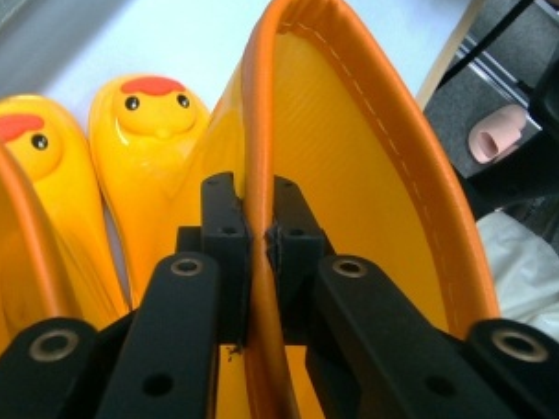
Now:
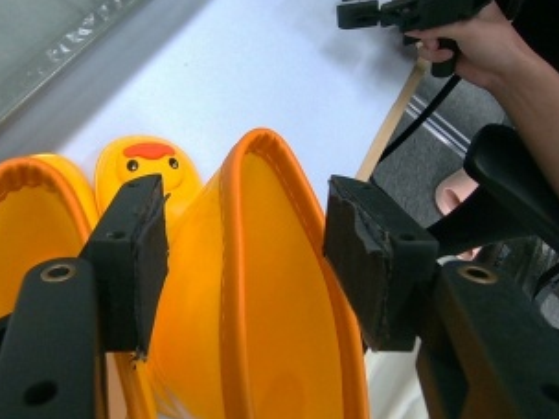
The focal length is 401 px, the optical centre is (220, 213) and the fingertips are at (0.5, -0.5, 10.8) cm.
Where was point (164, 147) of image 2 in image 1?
[171, 83]
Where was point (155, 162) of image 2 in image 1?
[160, 99]
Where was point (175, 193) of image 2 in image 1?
[187, 137]
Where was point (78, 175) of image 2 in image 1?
[67, 121]
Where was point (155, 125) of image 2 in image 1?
[159, 58]
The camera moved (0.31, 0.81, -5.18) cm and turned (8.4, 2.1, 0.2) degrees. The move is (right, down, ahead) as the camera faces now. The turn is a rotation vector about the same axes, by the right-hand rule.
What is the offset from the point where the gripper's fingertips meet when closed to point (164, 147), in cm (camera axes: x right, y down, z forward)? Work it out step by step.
Match in image 1: (171, 83)
Lens distortion: small
Corrected for the turn = (171, 83) rotated by (-8.4, -2.1, -0.2) degrees = (158, 145)
Shift in x = 158 - 164 = -6 px, too small to triangulate
Depth by eye ≈ 32.0 cm
Right of the camera = (x - centre x) · depth / focal length = (164 - 220) · 32.0 / 401 = -4.5 cm
Down from the camera = (y - centre y) · depth / focal length = (147 - 213) · 32.0 / 401 = -5.3 cm
Offset = (right, down, depth) - fingertips = (-4.5, -5.3, 32.0) - (0.5, -0.5, 10.8) = (-5.0, -4.8, 21.2) cm
Between the fingers? no
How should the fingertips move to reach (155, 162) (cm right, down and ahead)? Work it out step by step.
Match in image 1: (160, 99)
Lens distortion: small
Corrected for the turn = (160, 99) rotated by (-8.4, -2.1, -0.2) degrees = (147, 160)
Shift in x = 147 - 155 = -8 px, too small to triangulate
Depth by eye ≈ 31.3 cm
Right of the camera = (x - centre x) · depth / focal length = (155 - 220) · 31.3 / 401 = -5.1 cm
Down from the camera = (y - centre y) · depth / focal length = (162 - 213) · 31.3 / 401 = -4.0 cm
Offset = (right, down, depth) - fingertips = (-5.1, -4.0, 31.3) - (0.5, -0.5, 10.8) = (-5.6, -3.5, 20.5) cm
Between the fingers? no
